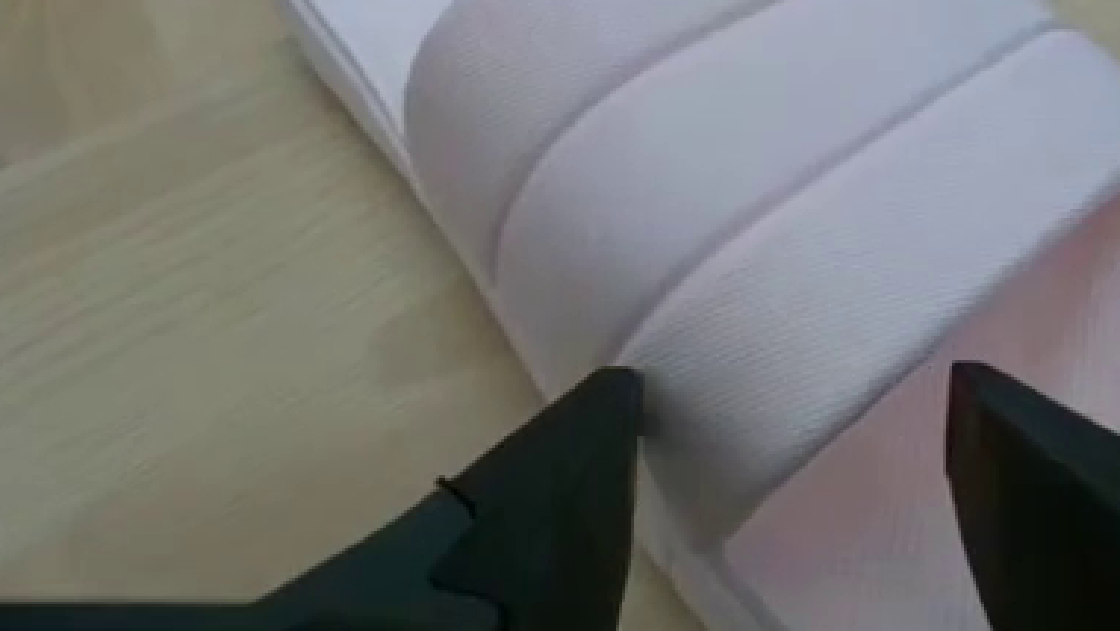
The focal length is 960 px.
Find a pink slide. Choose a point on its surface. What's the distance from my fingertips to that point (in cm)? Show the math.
Where the fingertips would meet: pixel (787, 404), depth: about 10.9 cm
Pink slide: pixel (767, 145), depth: about 11.7 cm
Ahead = object depth - fingertip depth = 11.7 - 10.9 = 0.8 cm
Right of the fingertips: about -0.2 cm
Down from the fingertips: about -3.0 cm
Total distance = sqrt(ahead^2 + right^2 + down^2) = sqrt(0.8^2 + (-0.2)^2 + (-3.0)^2) = 3.1 cm
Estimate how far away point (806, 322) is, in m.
0.107
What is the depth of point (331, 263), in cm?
18.0
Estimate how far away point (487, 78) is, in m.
0.126
